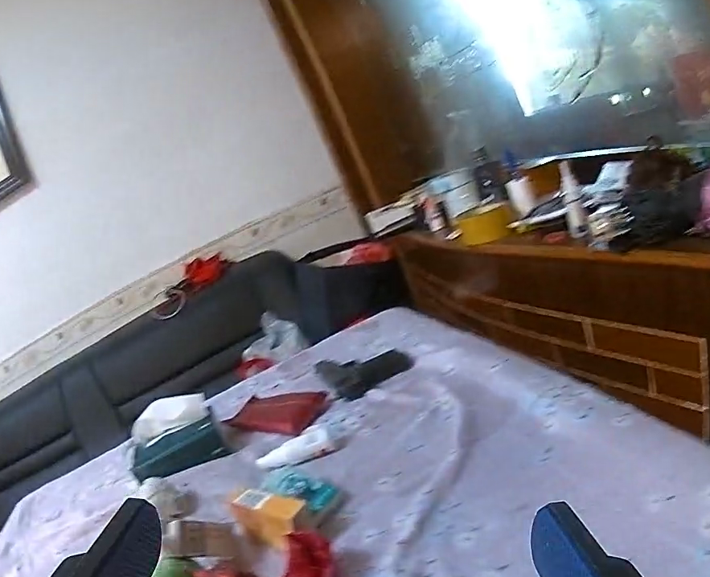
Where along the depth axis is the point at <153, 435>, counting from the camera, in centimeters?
approx. 66.3 cm

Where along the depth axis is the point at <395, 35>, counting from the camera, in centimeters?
approx. 117.6 cm

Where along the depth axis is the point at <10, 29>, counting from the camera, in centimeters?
approx. 151.1 cm

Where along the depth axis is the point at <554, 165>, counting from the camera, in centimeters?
approx. 86.7 cm

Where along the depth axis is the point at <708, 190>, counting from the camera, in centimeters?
approx. 46.9 cm

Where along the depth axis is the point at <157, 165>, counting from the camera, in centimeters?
approx. 178.6 cm

